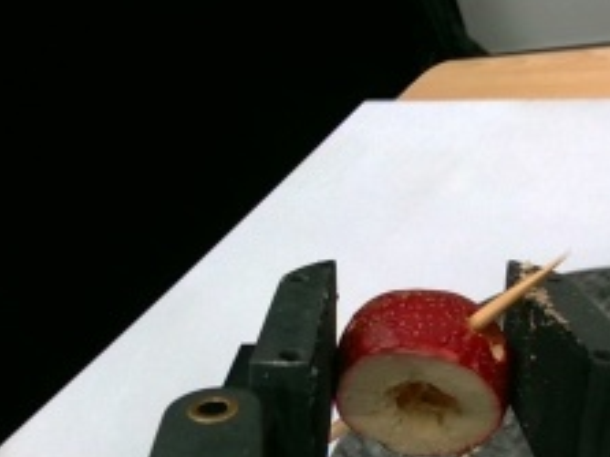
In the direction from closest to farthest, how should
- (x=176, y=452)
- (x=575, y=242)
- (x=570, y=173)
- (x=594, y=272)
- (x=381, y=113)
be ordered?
(x=176, y=452) < (x=594, y=272) < (x=575, y=242) < (x=570, y=173) < (x=381, y=113)

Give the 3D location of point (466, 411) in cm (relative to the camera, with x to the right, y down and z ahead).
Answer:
(2.6, 2.9, 9.2)

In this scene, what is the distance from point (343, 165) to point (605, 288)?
0.311 metres

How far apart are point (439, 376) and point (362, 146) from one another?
451mm

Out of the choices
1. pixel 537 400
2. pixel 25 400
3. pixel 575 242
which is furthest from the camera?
pixel 25 400

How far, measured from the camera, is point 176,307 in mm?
501

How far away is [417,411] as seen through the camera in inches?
3.77

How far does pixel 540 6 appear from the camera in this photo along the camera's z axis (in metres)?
1.486

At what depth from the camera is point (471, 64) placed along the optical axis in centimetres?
55.3

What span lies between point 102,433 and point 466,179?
1.005ft

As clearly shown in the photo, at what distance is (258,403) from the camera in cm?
7.0

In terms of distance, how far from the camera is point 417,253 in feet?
1.210

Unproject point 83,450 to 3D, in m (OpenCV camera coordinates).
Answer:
(-0.151, 0.153, 0.419)

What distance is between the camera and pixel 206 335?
0.441 metres

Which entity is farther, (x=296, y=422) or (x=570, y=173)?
(x=570, y=173)

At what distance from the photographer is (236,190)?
121.1cm

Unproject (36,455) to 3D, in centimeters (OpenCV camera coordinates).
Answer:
(-19.4, 16.6, 44.8)

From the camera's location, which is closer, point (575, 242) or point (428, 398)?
point (428, 398)

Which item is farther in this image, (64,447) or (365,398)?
(64,447)

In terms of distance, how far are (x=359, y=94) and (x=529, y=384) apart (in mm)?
1289

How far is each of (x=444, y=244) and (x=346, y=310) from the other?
0.240 feet

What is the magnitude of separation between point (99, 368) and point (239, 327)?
5.71 inches

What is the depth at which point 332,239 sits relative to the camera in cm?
44.1
